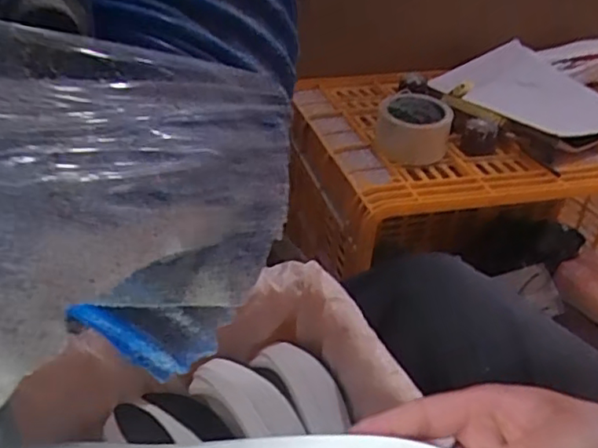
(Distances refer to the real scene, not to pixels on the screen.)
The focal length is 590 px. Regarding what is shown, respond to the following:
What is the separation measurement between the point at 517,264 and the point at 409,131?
1.737ft

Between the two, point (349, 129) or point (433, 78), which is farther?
point (433, 78)

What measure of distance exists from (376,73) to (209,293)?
0.924m

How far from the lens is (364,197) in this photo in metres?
0.708

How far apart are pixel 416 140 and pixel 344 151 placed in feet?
0.319

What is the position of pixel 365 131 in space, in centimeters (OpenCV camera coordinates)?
(9.8, -13.7, 88.3)

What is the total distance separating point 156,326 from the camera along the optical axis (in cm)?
17.4

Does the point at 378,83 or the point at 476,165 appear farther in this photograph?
the point at 378,83

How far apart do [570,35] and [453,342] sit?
0.833m

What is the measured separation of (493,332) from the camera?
51.4 centimetres

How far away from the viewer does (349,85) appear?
3.377 ft

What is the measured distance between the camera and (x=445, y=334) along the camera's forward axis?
520mm

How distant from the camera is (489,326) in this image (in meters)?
0.517

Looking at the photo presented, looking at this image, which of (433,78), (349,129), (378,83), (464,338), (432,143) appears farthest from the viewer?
(378,83)

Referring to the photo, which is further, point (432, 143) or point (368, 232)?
point (432, 143)

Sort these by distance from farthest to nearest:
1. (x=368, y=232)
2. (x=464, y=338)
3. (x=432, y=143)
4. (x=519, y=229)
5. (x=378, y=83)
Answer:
(x=519, y=229) > (x=378, y=83) > (x=432, y=143) > (x=368, y=232) > (x=464, y=338)

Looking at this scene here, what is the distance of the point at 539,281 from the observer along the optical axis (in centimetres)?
114.9

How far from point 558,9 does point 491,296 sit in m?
0.773

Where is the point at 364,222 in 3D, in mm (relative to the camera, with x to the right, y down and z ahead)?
(76, -2, 698)

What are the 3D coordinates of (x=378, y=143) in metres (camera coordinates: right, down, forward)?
(0.106, -0.108, 0.800)

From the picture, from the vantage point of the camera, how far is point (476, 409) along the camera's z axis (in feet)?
0.998

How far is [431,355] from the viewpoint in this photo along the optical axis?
516 millimetres

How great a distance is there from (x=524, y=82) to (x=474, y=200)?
0.404 meters
